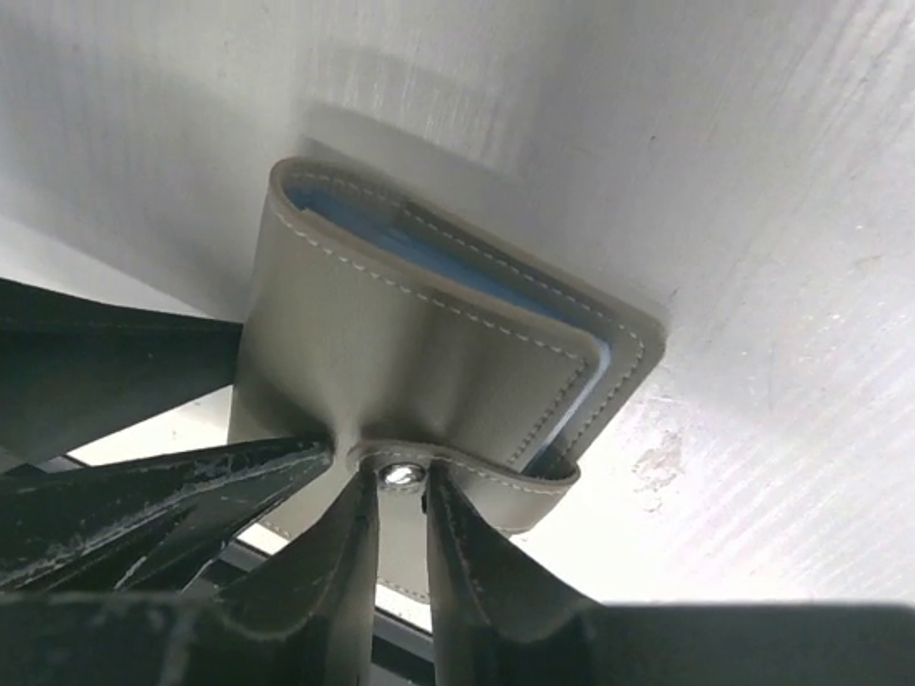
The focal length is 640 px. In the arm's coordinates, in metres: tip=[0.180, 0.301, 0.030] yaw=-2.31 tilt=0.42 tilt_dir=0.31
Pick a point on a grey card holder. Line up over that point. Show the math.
Grey card holder: at (409, 339)
Going straight down, the gripper lands at: (397, 483)
Offset right in the picture ≈ 0.004 m
Offset up in the picture ≈ 0.042 m
Picture right, in the arm's axes = (cos(yaw), sin(yaw)) = (cos(-2.31), sin(-2.31)) = (-0.674, -0.739)
Picture up, in the arm's axes = (-sin(yaw), cos(yaw)) = (0.739, -0.674)
Move = offset right × picture right + offset up × picture up = 0.004 × (-0.674, -0.739) + 0.042 × (0.739, -0.674) = (0.028, -0.031) m
Goal = tip + move = (0.180, 0.301) + (0.028, -0.031) = (0.208, 0.270) m
Distance to move = √(0.028² + (-0.031)²) = 0.042 m
Lined up before moving (within 0.02 m)? 0.042 ≥ 0.02, so no
